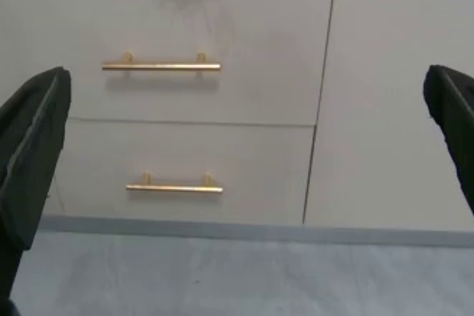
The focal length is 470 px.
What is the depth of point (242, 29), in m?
0.590
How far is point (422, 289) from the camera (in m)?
0.775
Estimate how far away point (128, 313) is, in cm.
75.7
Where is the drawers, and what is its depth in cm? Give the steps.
Pixel: (167, 19)
Edges: (28, 46), (321, 50)
Span in pixels = √((321 − 28)² + (50 − 46)²) = 293 px
True span ≈ 38.2 cm
Distance = focal length × true span / span in pixels = 470 × 38.2 / 293 = 61.3 cm
